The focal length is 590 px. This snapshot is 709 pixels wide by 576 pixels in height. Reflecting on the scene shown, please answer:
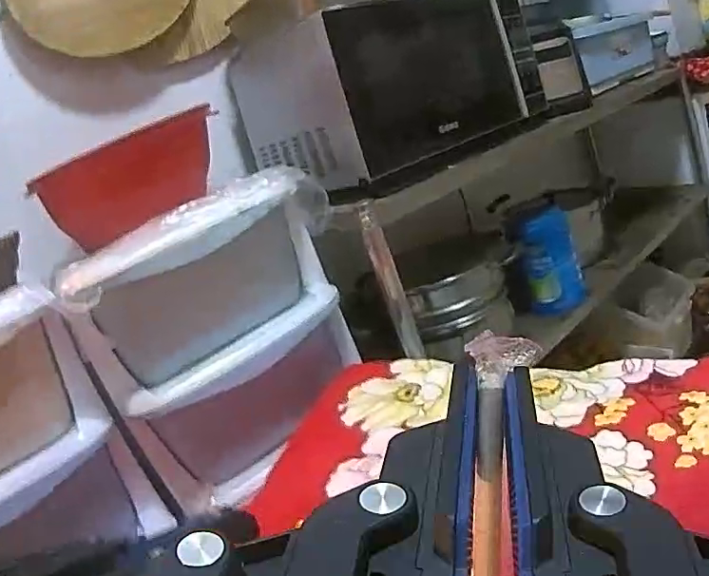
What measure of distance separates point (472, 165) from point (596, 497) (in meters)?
0.876

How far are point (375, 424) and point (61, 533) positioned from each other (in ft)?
1.432

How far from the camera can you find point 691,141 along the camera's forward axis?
1.429 metres

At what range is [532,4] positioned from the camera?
3.455 feet

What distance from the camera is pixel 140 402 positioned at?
2.240 ft

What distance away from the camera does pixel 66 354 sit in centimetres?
66.8

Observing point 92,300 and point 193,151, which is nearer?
point 92,300

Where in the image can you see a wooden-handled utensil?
[487,567]

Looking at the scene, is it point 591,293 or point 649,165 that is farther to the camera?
point 649,165

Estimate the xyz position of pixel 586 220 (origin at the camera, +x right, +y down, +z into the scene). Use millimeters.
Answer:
(484, -141, 1147)

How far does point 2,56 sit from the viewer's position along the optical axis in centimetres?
80.3

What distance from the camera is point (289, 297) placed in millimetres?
804

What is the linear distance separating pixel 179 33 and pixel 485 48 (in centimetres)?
56.0

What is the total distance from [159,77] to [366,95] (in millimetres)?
429

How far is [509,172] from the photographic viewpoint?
4.878 feet

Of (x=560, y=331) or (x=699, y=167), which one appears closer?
(x=560, y=331)

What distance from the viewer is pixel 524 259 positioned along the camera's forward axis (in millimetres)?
1044

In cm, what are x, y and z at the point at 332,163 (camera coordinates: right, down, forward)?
(-3.6, -18.5, 86.1)
